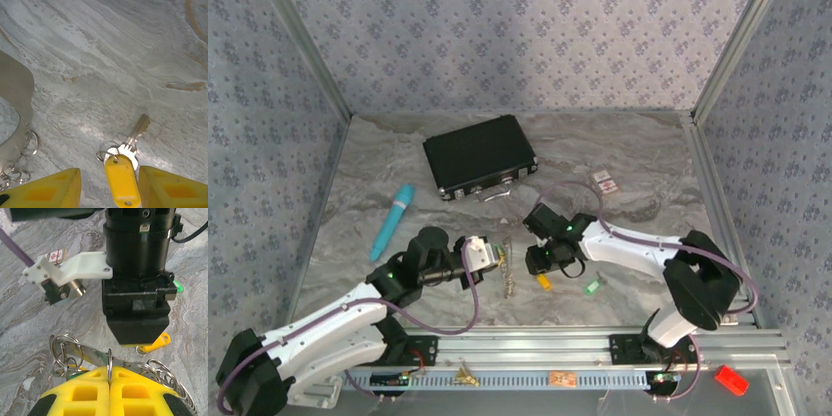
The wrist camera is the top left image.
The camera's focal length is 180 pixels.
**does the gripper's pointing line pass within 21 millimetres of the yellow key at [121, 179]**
no

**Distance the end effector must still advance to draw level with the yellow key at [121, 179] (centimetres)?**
2.9

